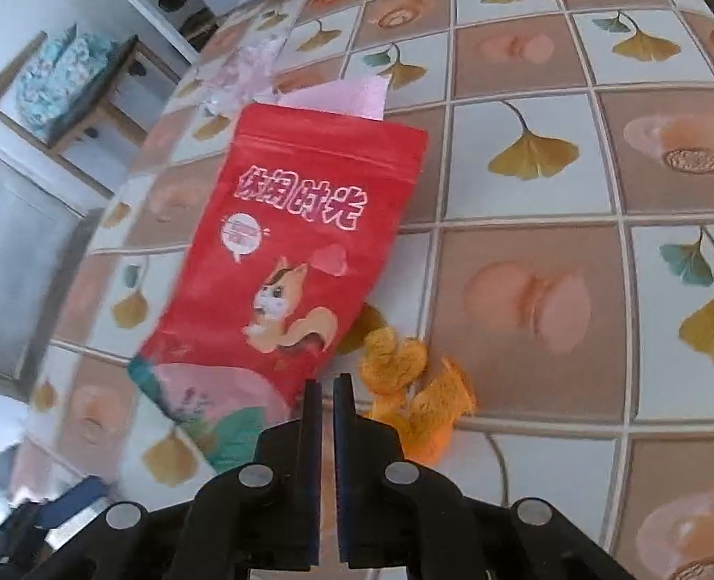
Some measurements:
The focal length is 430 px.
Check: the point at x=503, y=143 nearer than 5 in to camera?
no
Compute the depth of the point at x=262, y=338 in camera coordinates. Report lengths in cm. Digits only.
22.2
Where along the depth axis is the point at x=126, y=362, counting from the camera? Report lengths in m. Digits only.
0.274
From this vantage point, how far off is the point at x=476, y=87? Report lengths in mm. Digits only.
247
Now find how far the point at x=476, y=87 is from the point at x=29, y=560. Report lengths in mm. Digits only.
410
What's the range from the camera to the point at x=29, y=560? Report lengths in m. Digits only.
0.156
